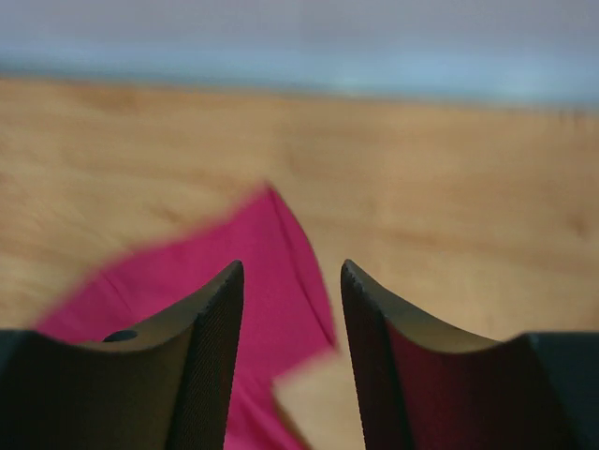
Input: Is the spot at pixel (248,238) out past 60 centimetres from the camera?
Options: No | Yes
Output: No
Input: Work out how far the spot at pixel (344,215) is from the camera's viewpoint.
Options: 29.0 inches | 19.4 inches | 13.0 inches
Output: 13.0 inches
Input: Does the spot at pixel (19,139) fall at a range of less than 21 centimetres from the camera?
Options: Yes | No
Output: No
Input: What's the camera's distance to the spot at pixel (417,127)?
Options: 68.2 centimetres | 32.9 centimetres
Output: 32.9 centimetres
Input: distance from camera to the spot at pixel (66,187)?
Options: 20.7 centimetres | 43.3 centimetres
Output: 43.3 centimetres
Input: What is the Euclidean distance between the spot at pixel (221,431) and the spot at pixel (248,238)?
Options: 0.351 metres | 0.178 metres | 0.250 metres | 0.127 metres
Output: 0.250 metres
